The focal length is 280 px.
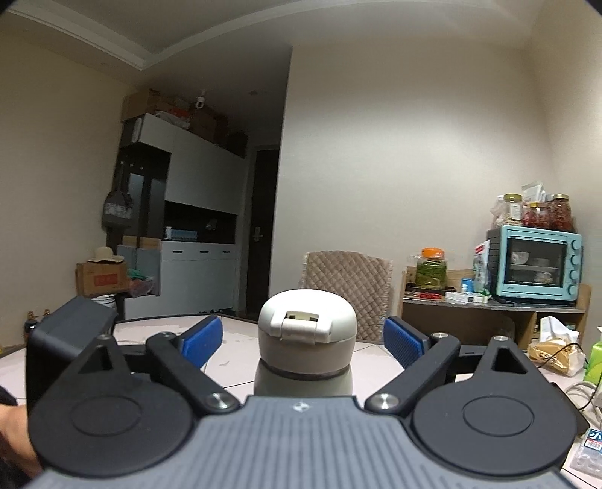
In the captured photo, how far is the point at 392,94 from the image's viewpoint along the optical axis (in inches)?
53.24

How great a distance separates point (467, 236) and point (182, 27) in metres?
2.414

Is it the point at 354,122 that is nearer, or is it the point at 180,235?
the point at 354,122

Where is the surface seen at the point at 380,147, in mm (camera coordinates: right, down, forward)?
(420, -570, 1393)

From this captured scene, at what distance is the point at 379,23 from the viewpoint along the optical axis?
1.254m

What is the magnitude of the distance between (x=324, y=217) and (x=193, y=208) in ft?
6.175

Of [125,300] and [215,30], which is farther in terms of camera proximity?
[125,300]

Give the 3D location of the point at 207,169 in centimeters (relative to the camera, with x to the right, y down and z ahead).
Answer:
(-99.1, -86.6, 270.7)

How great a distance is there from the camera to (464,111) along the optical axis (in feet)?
3.960

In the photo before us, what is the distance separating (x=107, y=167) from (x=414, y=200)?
7.888 ft

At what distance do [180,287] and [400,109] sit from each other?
7.708 ft

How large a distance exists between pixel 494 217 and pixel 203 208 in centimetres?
259.3

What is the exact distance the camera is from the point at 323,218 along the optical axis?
1516 mm

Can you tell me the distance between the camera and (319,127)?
4.996 ft

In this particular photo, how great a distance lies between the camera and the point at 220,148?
2846mm

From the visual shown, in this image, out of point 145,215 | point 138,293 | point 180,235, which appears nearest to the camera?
point 138,293

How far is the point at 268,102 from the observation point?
2.522m

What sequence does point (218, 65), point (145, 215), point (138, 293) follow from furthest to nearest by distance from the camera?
point (145, 215)
point (138, 293)
point (218, 65)

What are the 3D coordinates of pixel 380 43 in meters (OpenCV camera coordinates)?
(0.491, -1.333, 1.358)

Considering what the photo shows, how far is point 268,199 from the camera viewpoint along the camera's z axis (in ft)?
10.963

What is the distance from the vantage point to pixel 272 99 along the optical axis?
2.446 metres

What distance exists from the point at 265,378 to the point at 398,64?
178.4cm

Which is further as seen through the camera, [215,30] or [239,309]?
[239,309]
